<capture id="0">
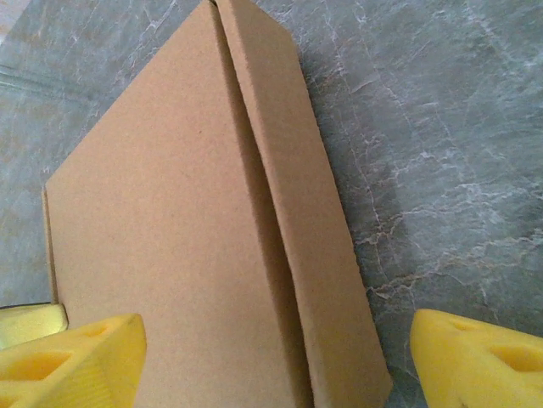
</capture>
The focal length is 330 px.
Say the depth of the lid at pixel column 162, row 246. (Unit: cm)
13.1 cm
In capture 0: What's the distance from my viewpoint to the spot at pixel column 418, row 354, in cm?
9.0 cm
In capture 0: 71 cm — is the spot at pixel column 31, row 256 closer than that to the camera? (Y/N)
Y
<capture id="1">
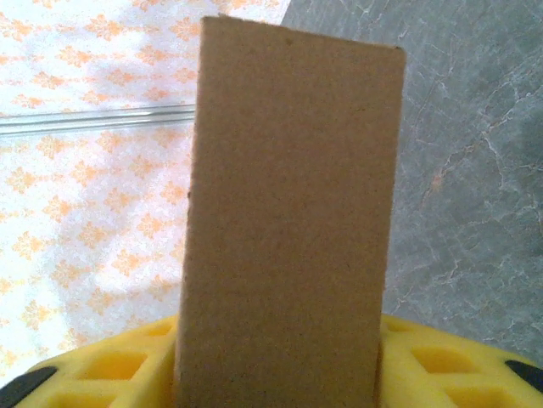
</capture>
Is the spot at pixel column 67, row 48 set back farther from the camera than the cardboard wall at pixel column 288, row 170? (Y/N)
Y
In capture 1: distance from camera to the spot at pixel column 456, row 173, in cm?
27.6 cm
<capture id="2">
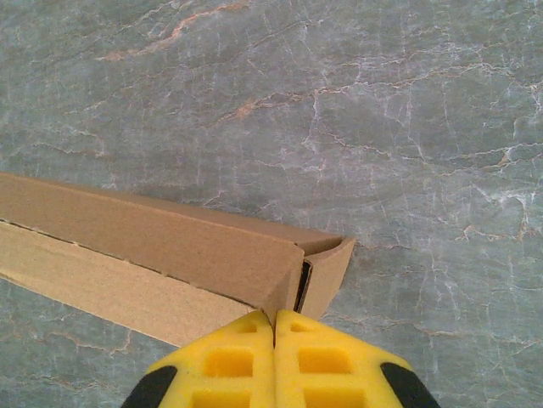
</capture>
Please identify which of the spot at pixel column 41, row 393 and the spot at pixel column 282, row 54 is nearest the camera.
the spot at pixel column 282, row 54
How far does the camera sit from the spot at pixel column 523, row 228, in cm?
21.0 cm
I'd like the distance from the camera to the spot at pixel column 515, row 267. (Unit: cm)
20.9 cm
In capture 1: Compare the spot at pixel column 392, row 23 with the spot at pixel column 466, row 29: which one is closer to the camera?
the spot at pixel column 466, row 29
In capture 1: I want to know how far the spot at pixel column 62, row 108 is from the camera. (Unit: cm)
71.4 cm
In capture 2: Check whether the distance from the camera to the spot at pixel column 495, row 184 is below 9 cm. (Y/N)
N
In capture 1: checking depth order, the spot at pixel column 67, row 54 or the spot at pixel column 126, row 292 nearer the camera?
the spot at pixel column 67, row 54
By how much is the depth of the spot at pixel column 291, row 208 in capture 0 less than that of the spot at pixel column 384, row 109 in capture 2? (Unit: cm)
14.9 cm
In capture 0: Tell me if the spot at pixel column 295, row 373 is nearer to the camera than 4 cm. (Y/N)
N
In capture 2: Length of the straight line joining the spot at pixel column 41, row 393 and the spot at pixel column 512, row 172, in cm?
44.9 cm
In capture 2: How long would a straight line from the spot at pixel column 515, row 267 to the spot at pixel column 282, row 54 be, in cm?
23.1 cm
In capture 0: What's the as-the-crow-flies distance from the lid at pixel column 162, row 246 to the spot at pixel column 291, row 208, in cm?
6.3 cm
